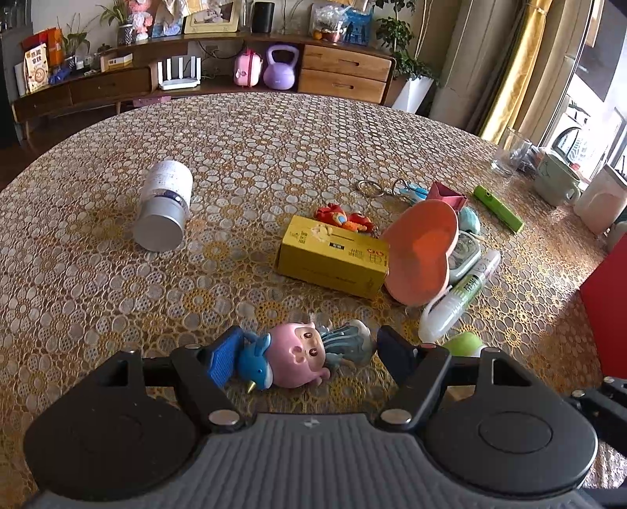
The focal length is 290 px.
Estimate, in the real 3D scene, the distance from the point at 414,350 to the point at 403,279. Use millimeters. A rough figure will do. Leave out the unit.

92

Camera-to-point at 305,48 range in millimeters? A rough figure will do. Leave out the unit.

1236

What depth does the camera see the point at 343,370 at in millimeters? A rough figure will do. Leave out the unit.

163

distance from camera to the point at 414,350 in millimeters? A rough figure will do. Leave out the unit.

106

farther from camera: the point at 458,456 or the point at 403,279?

point at 403,279

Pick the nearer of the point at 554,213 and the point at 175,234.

point at 175,234

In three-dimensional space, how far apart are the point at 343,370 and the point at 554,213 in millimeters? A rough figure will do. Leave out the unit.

480

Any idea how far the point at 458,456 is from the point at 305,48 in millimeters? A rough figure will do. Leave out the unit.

1649

